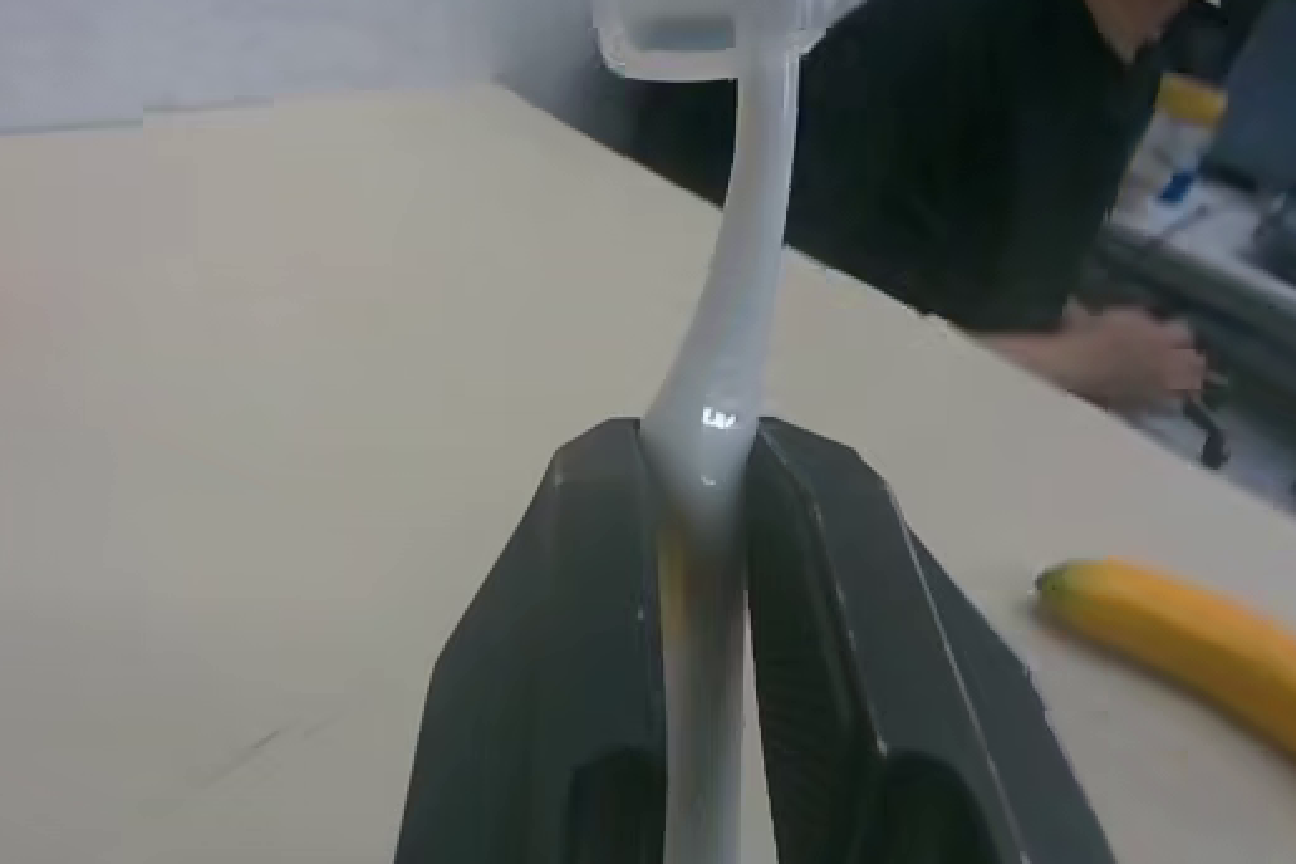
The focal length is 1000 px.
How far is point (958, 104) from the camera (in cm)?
87.7
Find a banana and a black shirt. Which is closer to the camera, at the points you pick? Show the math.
Banana: at (1254, 666), depth ≈ 38.4 cm
Black shirt: at (965, 116), depth ≈ 87.8 cm
Compare the depths: 38.4 < 87.8
Closer: banana
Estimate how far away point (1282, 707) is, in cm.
37.7
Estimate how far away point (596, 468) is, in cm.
8.2
